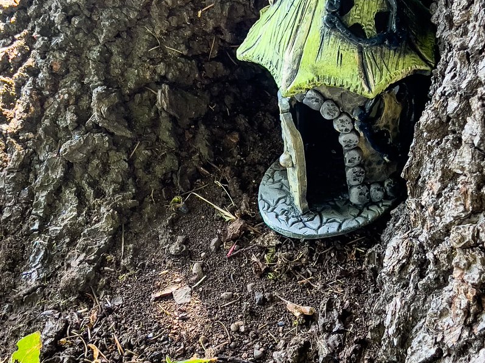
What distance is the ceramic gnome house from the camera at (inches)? ~23.4 inches
